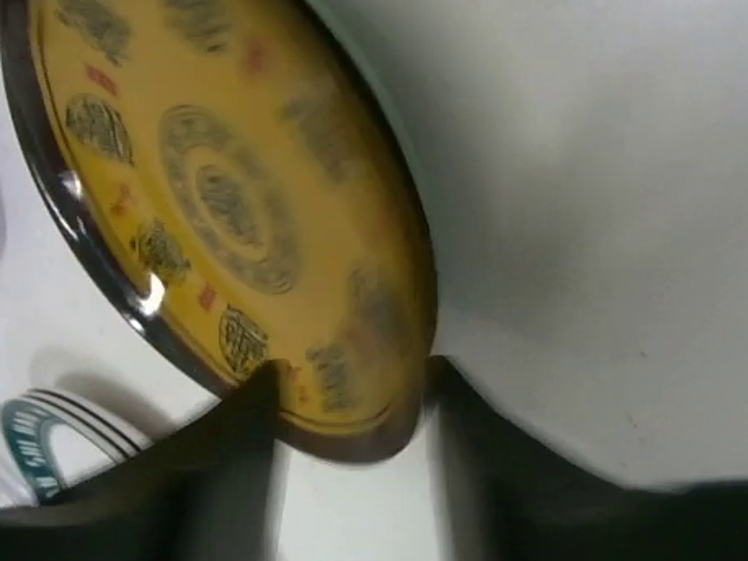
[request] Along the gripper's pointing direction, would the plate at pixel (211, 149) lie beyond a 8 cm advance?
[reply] No.
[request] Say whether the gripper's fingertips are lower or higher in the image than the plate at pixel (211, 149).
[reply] Lower.
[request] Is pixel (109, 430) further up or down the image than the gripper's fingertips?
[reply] Down.
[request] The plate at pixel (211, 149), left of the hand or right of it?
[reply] left
